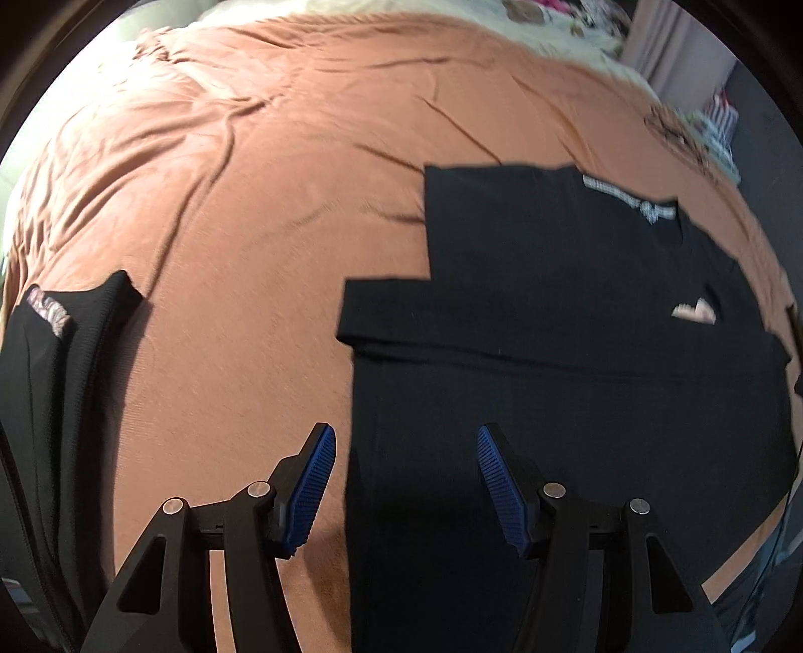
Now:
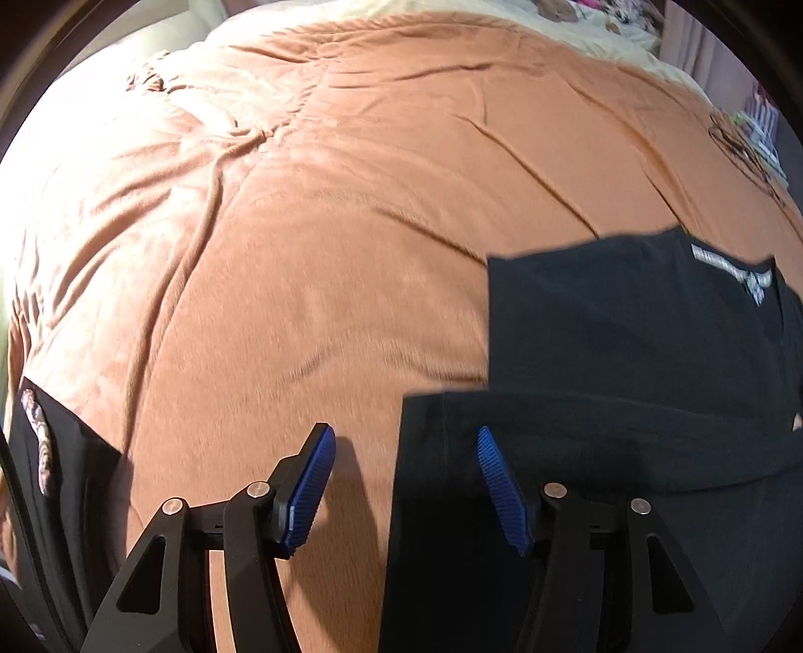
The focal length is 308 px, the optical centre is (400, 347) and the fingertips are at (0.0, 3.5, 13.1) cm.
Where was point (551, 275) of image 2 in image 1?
[467, 176]
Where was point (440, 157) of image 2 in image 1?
[399, 121]
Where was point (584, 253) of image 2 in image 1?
[491, 170]
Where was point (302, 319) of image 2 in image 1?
[306, 197]
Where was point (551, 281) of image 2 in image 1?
[468, 179]
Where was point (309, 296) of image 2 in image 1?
[310, 186]
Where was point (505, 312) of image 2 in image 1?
[435, 190]
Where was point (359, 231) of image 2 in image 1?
[343, 156]
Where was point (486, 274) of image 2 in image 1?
[423, 178]
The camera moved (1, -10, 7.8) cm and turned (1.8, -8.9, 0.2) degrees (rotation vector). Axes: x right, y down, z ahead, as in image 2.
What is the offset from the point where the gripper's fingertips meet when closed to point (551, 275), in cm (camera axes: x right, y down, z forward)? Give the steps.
Same point in image 1: (467, 176)
Lens distortion: too large to triangulate
Depth ≈ 14.8 cm
Right of the camera ≈ 8.1 cm
Down from the camera ≈ -3.9 cm
From the fingertips = (right, down, depth) - fingertips = (8.1, -3.9, 14.8) - (0.0, 3.5, 13.1) = (8.1, -7.4, 1.7) cm
Between the fingers? no
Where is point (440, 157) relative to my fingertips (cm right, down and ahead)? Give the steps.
Same point in image 1: (399, 121)
Lens distortion: too large to triangulate
Depth ≈ 21.2 cm
Right of the camera ≈ 3.2 cm
Down from the camera ≈ -15.2 cm
From the fingertips = (right, down, depth) - fingertips = (3.2, -15.2, 21.2) - (0.0, 3.5, 13.1) = (3.2, -18.7, 8.1) cm
Between the fingers? no
